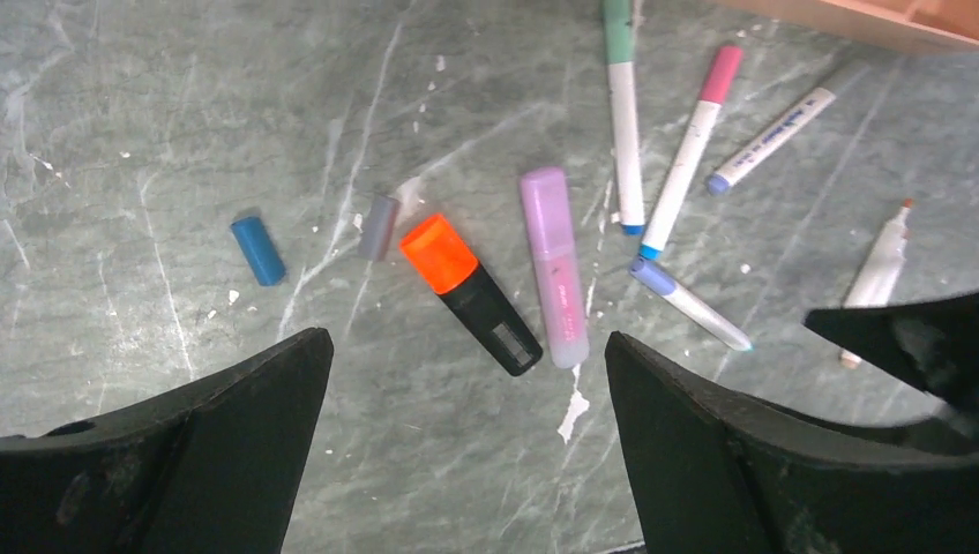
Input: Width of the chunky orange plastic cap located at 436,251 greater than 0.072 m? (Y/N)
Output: N.
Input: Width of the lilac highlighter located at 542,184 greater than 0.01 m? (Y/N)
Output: Y.
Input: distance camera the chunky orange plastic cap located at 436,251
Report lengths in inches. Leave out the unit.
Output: 9.5
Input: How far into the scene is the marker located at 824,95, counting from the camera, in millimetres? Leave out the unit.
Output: 298
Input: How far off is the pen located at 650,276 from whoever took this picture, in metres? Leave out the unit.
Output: 0.295
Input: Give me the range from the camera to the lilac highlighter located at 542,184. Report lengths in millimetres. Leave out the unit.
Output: 245
